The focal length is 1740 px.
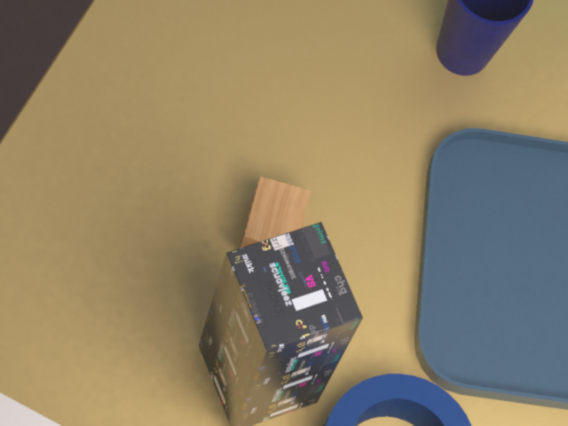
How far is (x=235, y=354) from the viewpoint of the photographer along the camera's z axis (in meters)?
1.218

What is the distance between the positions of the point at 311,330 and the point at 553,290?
316mm

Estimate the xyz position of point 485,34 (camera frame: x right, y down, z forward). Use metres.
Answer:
(0.159, -0.141, 1.373)

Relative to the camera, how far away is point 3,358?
1.305 meters

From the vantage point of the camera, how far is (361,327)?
135.5 centimetres

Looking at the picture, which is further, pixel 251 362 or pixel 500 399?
pixel 500 399

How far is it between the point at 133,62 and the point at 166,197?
0.399 ft

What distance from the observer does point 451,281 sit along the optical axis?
1.377 m

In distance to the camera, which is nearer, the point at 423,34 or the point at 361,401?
the point at 361,401

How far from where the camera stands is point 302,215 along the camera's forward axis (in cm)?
134.7

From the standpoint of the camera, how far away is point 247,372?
120.1 cm

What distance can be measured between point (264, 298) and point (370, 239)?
0.258 m

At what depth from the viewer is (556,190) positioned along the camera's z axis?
1422 mm

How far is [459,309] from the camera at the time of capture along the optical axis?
1.369m

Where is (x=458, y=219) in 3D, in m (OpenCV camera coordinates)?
(0.140, 0.005, 1.399)

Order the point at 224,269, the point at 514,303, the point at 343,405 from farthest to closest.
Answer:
the point at 514,303, the point at 343,405, the point at 224,269

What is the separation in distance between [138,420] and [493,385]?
0.275 meters
